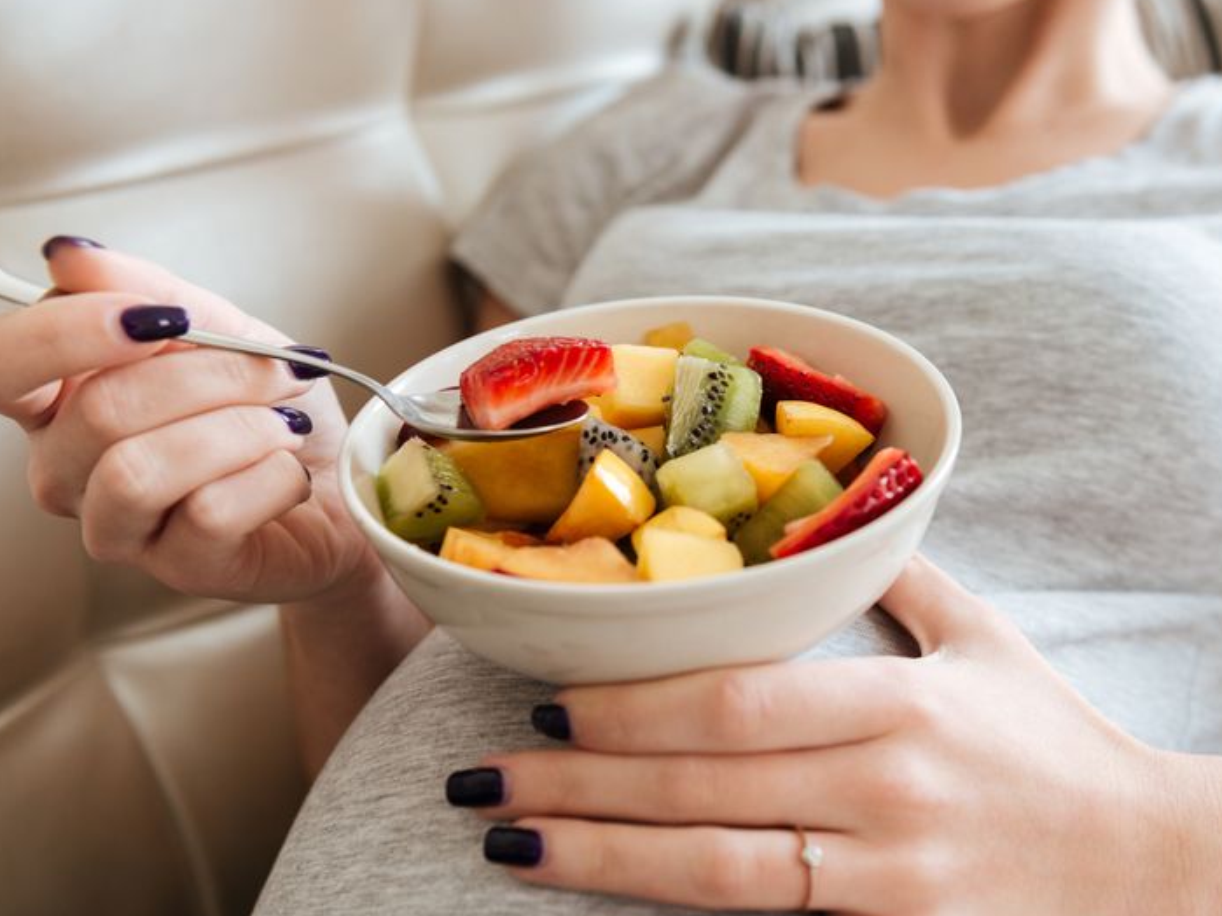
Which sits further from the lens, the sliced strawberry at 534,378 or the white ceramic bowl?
the sliced strawberry
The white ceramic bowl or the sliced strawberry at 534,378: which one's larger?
the white ceramic bowl
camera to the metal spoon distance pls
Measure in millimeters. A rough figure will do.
430 mm
